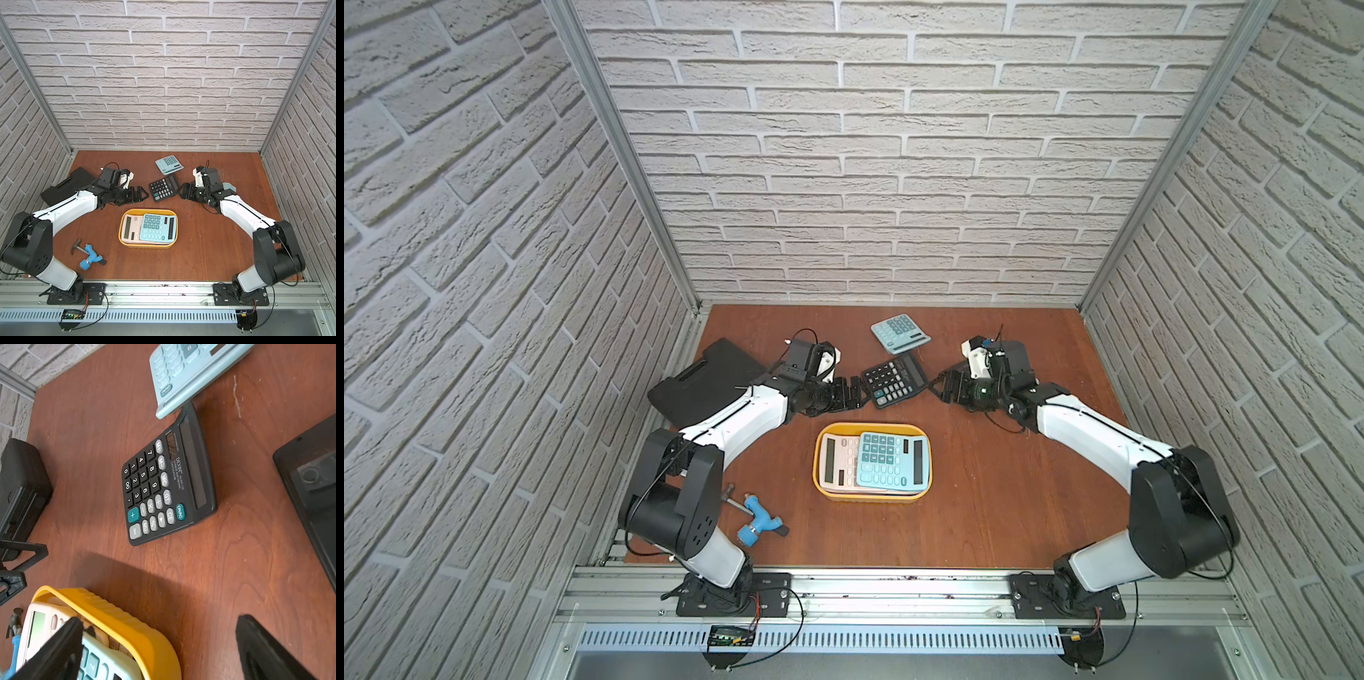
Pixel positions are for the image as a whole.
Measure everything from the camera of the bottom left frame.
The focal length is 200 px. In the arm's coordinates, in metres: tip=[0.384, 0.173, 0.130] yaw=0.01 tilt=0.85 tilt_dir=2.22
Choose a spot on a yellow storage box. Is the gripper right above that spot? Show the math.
Yellow storage box: pixel (133, 623)
Going straight down, the gripper lands at: (233, 591)
Gap right in the picture: about -0.110 m
Gap up in the picture: about -0.041 m
Picture right, in the arm's axes = (cos(yaw), sin(yaw)) = (cos(0.01), sin(0.01)) = (1.000, 0.010)
Picture up, in the arm's axes = (-sin(yaw), cos(yaw)) = (-0.010, 1.000)
Move = gap right * picture right + gap up * picture up = -0.110 * (1.000, 0.010) + (-0.041) * (-0.010, 1.000) = (-0.110, -0.042) m
New position = tip + move = (0.384, 0.173) + (-0.110, -0.042) = (0.274, 0.131) m
Length of the move = sqrt((-0.110)^2 + (-0.042)^2) = 0.118 m
Lined up (within 0.02 m)? 0.118 >= 0.02, so no
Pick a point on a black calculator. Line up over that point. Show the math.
Black calculator: pixel (168, 486)
Going straight down, the gripper lands at: (233, 591)
Gap right in the picture: about -0.061 m
Gap up in the picture: about 0.106 m
Picture right, in the arm's axes = (cos(yaw), sin(yaw)) = (cos(0.01), sin(0.01)) = (1.000, 0.010)
Picture up, in the arm's axes = (-sin(yaw), cos(yaw)) = (-0.010, 1.000)
Move = gap right * picture right + gap up * picture up = -0.061 * (1.000, 0.010) + 0.106 * (-0.010, 1.000) = (-0.062, 0.105) m
New position = tip + move = (0.384, 0.173) + (-0.062, 0.105) = (0.322, 0.278) m
Length of the move = sqrt((-0.062)^2 + 0.105^2) = 0.122 m
Lined up before moving (within 0.02 m)? 0.122 >= 0.02, so no
